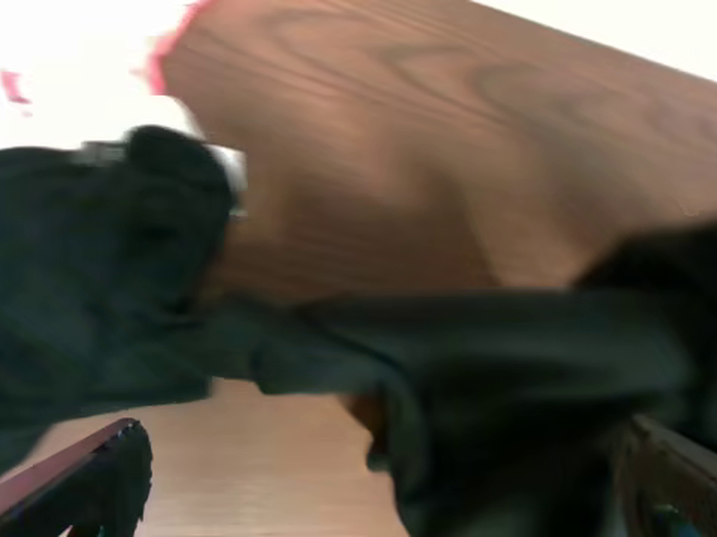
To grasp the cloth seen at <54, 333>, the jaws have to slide left.
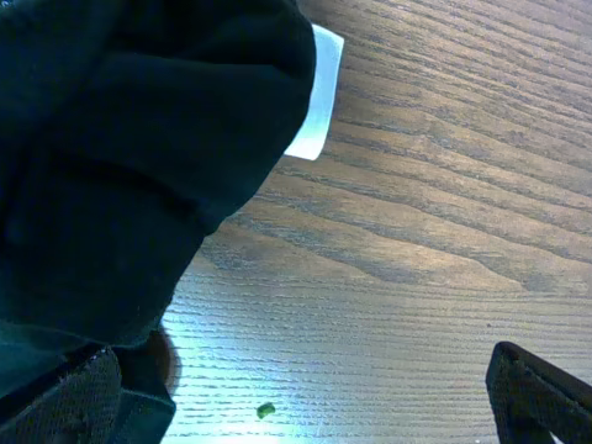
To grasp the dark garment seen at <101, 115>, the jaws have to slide left.
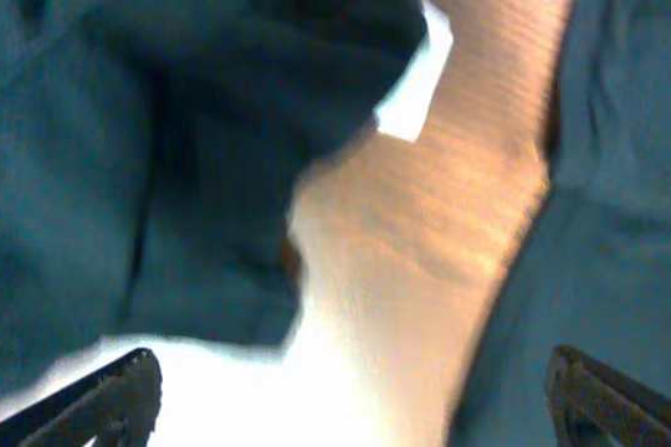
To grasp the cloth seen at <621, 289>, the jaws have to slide right.
